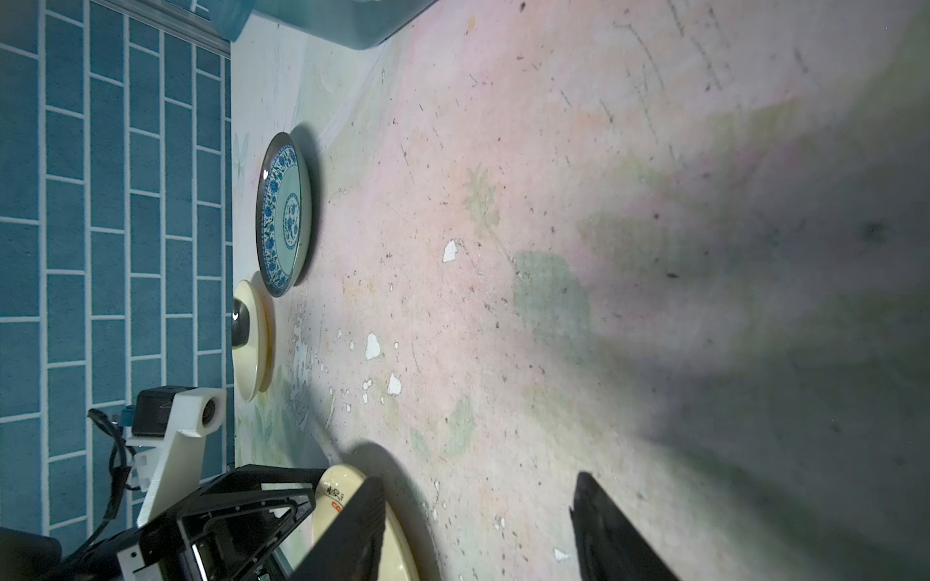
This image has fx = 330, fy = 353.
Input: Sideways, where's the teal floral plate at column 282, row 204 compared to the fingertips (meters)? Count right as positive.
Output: -0.209
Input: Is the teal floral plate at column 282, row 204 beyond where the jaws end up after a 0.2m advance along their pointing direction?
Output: yes
